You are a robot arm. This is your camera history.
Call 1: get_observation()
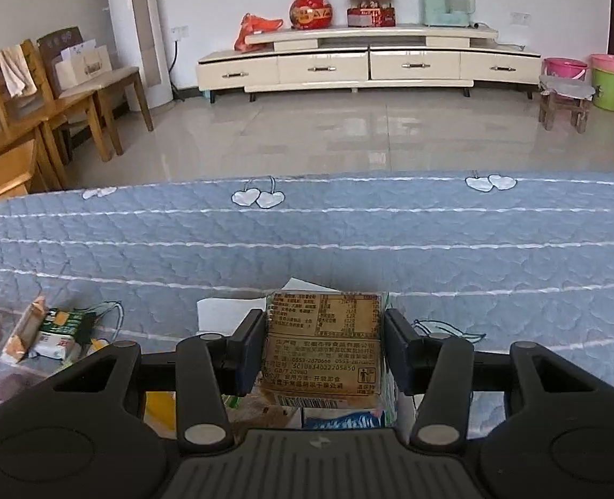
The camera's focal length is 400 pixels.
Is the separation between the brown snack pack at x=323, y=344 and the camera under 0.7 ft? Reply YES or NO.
YES

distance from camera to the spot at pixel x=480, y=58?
6.6 ft

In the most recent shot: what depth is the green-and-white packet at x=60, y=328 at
1.0 ft

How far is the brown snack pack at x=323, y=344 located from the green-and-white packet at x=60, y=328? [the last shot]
0.9 ft

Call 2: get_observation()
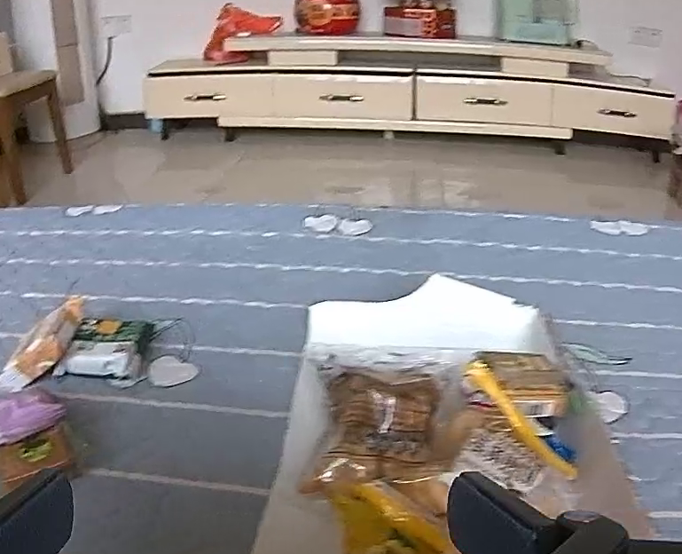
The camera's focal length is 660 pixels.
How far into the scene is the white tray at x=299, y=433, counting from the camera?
1.2 ft

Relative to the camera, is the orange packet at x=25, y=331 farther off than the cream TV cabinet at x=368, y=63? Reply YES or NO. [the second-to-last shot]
NO

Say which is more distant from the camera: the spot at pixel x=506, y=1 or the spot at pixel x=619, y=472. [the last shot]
the spot at pixel x=506, y=1

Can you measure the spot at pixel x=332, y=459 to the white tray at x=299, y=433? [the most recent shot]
0.2 ft

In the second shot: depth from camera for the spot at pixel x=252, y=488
1.1 ft

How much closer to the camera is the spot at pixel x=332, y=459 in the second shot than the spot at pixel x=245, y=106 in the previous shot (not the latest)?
6.8 ft

